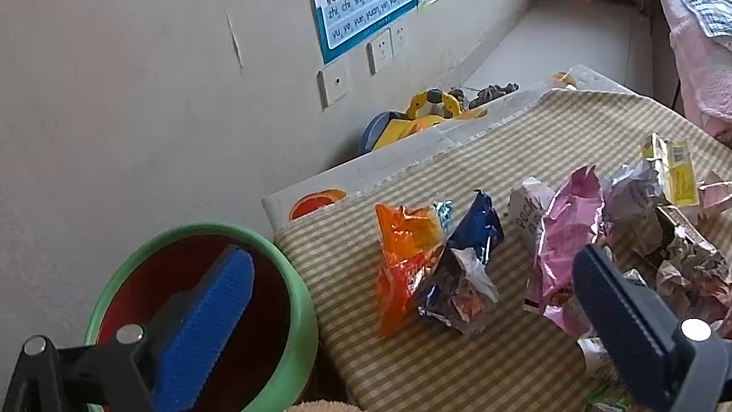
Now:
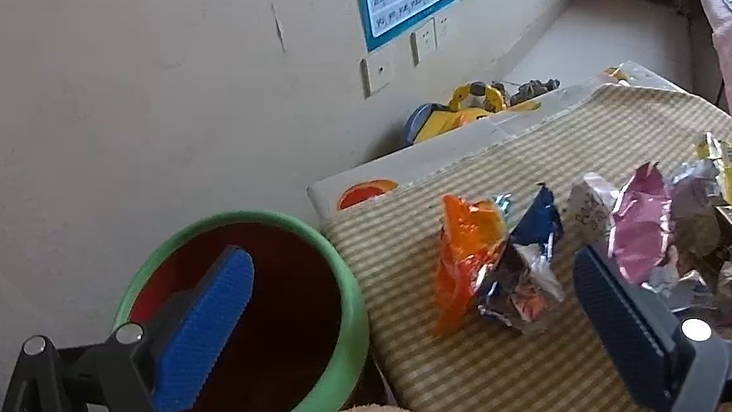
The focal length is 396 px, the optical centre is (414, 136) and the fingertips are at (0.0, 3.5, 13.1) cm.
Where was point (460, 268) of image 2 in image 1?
[393, 272]
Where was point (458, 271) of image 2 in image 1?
[392, 275]
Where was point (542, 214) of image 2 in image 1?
[478, 219]
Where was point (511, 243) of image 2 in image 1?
[449, 248]
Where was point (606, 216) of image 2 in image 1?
[541, 220]
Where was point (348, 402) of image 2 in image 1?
[299, 399]
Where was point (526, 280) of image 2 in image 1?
[464, 282]
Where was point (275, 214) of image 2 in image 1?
[231, 225]
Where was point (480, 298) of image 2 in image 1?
[420, 301]
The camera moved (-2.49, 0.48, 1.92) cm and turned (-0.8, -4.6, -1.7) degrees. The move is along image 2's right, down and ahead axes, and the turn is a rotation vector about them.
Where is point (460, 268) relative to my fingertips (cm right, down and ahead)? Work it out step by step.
Same point in image 1: (393, 272)
Lens distortion: too large to triangulate
Depth ≈ 24.3 cm
Right of the camera ≈ 3.0 cm
Down from the camera ≈ 8.4 cm
From the fingertips = (right, down, depth) - fingertips = (3.0, 8.4, 24.3) - (0.0, 3.5, 13.1) = (3.0, 4.9, 11.2) cm
Between the fingers? no
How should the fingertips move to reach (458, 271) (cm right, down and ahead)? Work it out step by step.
Same point in image 1: (392, 275)
Lens distortion: too large to triangulate
Depth ≈ 24.1 cm
Right of the camera ≈ 2.8 cm
Down from the camera ≈ 8.6 cm
From the fingertips = (right, down, depth) - fingertips = (2.8, 8.6, 24.1) - (0.0, 3.5, 13.1) = (2.8, 5.1, 11.0) cm
Between the fingers? no
